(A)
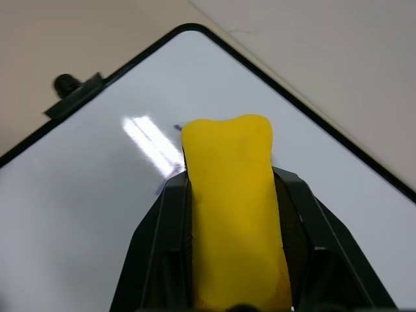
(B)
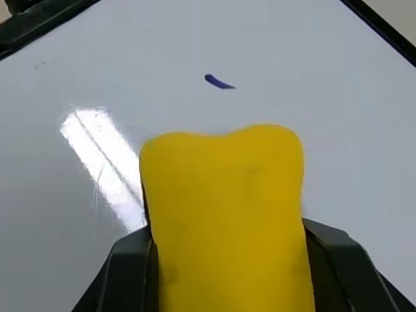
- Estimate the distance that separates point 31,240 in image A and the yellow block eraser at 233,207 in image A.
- About 8.6 cm
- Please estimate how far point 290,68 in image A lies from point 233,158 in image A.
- About 8.3 cm
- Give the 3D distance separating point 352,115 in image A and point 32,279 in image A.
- About 16.8 cm
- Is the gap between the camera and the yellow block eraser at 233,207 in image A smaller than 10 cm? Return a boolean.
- True
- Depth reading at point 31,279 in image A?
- About 10.0 cm
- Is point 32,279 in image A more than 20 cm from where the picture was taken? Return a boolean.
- False
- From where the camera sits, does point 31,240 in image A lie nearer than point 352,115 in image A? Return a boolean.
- True
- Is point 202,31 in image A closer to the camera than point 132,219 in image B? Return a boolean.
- False
